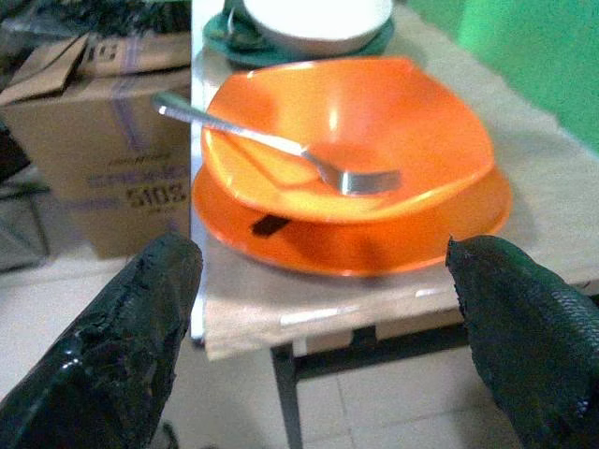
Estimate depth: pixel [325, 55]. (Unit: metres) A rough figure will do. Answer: 0.37 metres
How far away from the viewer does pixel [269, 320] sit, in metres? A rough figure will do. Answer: 0.22 metres
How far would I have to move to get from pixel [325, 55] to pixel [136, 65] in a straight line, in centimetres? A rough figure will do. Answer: 59 centimetres
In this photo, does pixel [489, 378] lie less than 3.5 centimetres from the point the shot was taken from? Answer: No
